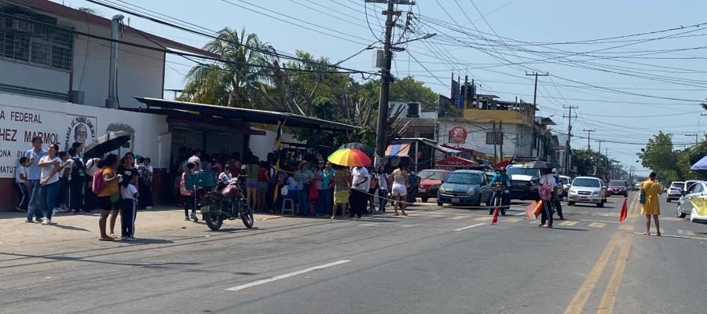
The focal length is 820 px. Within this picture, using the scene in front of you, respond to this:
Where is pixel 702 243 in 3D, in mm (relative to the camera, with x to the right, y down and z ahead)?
(8515, 2117, 20109)

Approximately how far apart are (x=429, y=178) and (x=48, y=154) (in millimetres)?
23040

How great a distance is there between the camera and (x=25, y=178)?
1952 cm

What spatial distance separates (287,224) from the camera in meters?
21.4

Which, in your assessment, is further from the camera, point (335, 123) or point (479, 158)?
point (479, 158)

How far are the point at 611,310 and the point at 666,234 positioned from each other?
1435 centimetres

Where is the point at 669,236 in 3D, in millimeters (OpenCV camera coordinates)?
(8405, 2120, 21922)

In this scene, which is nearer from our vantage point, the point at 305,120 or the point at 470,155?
the point at 305,120

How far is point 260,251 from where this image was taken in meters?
14.6

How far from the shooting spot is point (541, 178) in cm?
2328

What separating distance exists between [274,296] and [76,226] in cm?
957

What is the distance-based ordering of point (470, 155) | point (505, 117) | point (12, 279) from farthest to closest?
point (505, 117)
point (470, 155)
point (12, 279)

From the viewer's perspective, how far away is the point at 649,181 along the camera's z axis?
72.5 feet

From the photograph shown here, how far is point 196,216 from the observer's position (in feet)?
72.3

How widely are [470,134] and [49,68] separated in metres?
56.9

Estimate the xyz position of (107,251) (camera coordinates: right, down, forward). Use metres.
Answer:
(-4.14, 1.59, 13.85)

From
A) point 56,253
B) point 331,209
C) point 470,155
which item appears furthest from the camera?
point 470,155

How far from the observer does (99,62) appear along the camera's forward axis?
28.9m

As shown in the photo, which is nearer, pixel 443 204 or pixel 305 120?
pixel 305 120

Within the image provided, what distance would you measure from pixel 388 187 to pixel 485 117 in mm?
51211

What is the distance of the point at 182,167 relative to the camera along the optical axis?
2344 cm

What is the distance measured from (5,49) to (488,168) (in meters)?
33.7

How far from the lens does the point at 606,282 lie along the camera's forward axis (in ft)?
39.2
